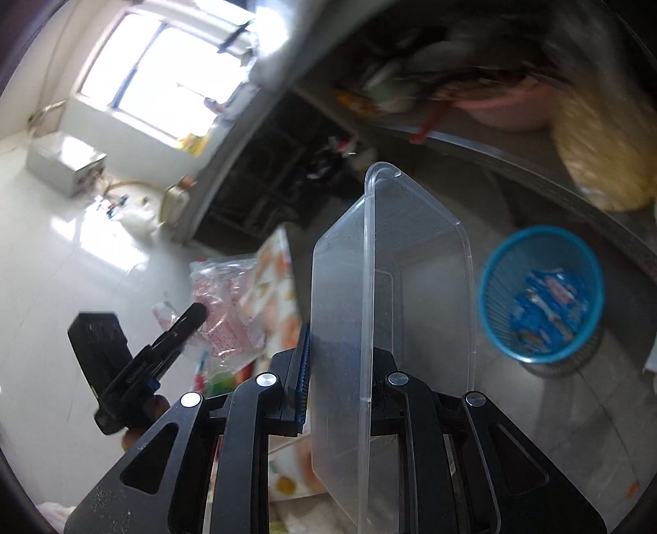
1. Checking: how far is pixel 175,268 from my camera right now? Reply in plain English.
107.6 cm from the camera.
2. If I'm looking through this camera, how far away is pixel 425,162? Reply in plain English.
The camera is 102.4 cm from pixel 425,162.
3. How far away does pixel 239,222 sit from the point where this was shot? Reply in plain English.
Around 171.3 cm.
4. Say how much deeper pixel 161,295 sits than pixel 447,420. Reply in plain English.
Pixel 161,295 sits 82.9 cm further back.
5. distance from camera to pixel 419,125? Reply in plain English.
Approximately 52.1 cm.
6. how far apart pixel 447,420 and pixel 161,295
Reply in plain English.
I get 113.7 cm.
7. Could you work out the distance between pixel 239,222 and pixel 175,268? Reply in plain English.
Around 73.3 cm, point to point.
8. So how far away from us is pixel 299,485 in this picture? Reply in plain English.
Its depth is about 17.9 cm.
